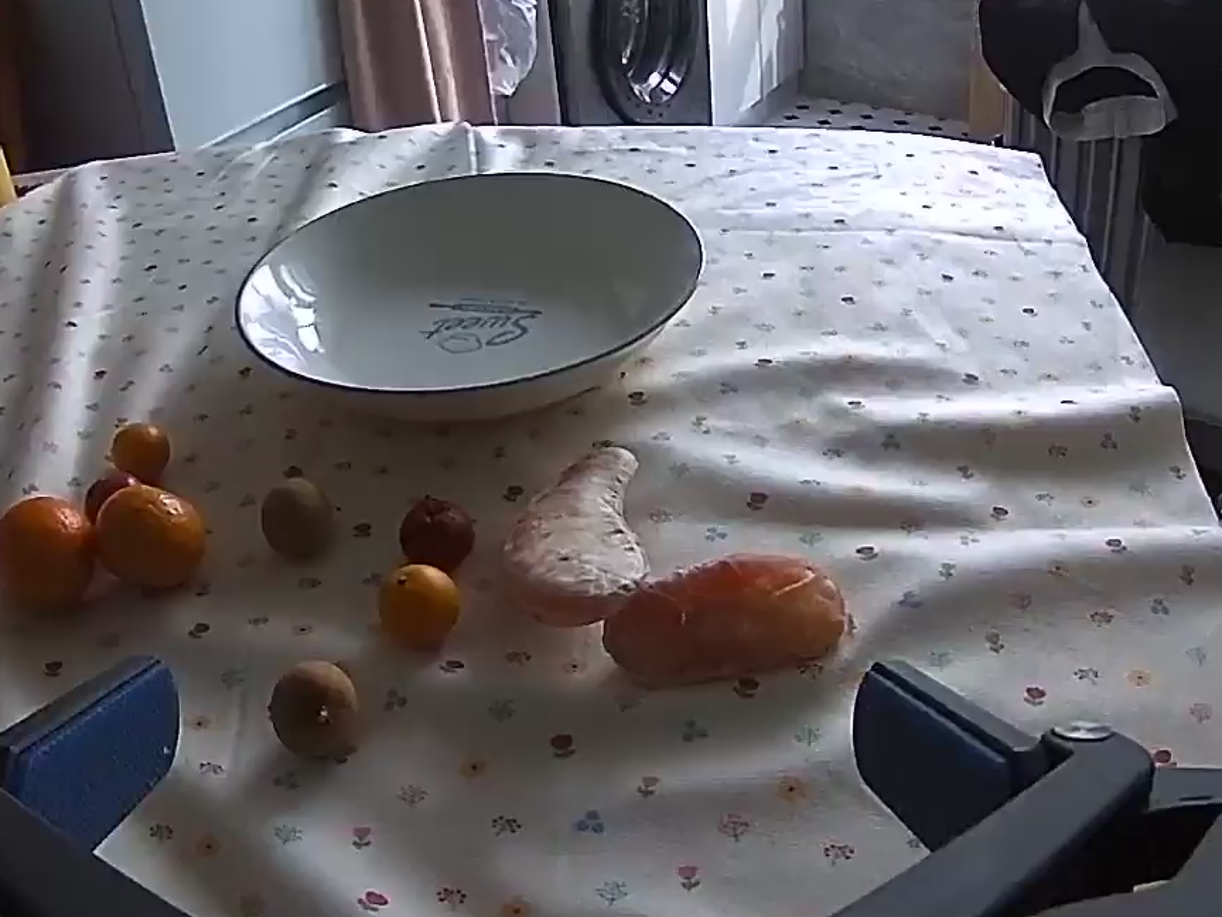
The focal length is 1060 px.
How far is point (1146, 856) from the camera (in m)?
0.07
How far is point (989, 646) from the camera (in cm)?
30.4
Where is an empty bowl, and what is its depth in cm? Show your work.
Location: (467, 293)
Endpoints: (236, 306), (696, 285)
Size in pixels = √((696 - 236)² + (306 - 285)²) = 460 px
Actual size ≈ 20.3 cm
Distance = focal length × actual size / size in pixels = 1060 × 20.3 / 460 = 46.8 cm
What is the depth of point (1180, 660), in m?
0.28
